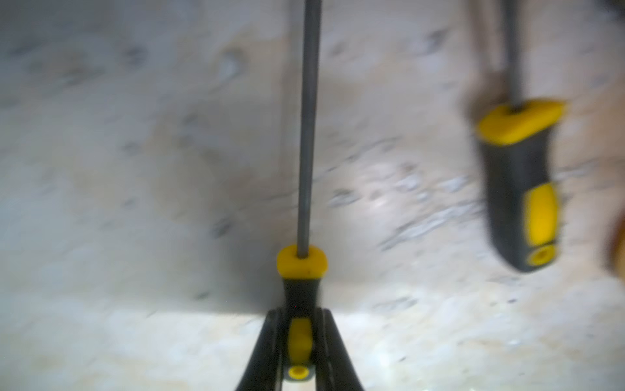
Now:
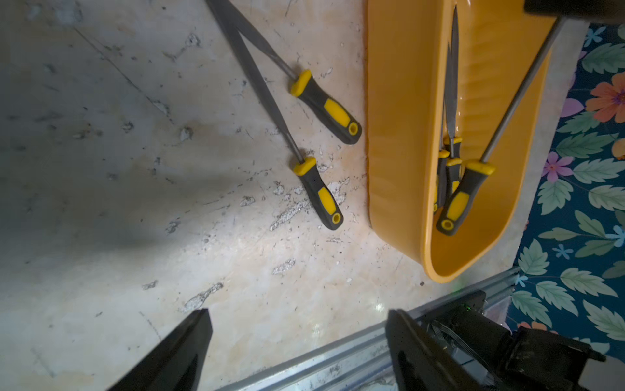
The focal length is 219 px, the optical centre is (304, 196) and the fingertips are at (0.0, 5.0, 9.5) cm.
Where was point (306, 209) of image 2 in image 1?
[463, 221]
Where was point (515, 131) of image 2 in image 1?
out of view
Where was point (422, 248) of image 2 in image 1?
out of view
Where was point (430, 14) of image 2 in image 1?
out of view
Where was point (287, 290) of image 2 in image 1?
[393, 334]
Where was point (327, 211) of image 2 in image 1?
[528, 240]
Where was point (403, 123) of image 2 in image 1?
out of view
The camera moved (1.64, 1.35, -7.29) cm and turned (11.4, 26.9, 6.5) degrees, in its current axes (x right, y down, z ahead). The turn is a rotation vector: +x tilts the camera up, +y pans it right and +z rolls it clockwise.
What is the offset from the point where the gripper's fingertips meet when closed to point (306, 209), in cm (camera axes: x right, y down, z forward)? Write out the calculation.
Same point in image 1: (463, 221)
Lens distortion: small
Corrected for the turn = (463, 221) rotated by (-11.4, -26.9, -6.5) degrees = (345, 248)
Parallax in x = 345 - 306 = 39 px
Pixels from centre = 345 - 304 = 41 px
Depth = (focal length * move right - pixels from centre * move ahead) / parallax = (219 * 1.64 - 41 * (-7.29)) / 39 = (359.16 - (-298.89)) / 39 = 658.05 / 39 = 16.9 cm
Right of the camera = (x - centre x) * depth / focal length = (306 - 304) * 16.9 / 219 = 0.2 cm
Down from the camera = (y - centre y) * depth / focal length = (209 - 196) * 16.9 / 219 = 1.0 cm
Offset = (right, down, depth) - fingertips = (0.2, 1.0, 16.9) - (0.0, 5.0, 9.5) = (0.2, -4.0, 7.4) cm
Is that point where the fingertips would close? no
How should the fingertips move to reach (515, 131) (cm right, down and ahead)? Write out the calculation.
Same point in image 1: out of view, so can't triangulate
Depth: about 21.2 cm
Right of the camera: about 20.6 cm
Down from the camera: about -5.9 cm
Offset = (right, down, depth) - fingertips = (20.6, -5.9, 21.2) - (0.0, 5.0, 9.5) = (20.6, -10.9, 11.7) cm
Is that point where the fingertips would close? no
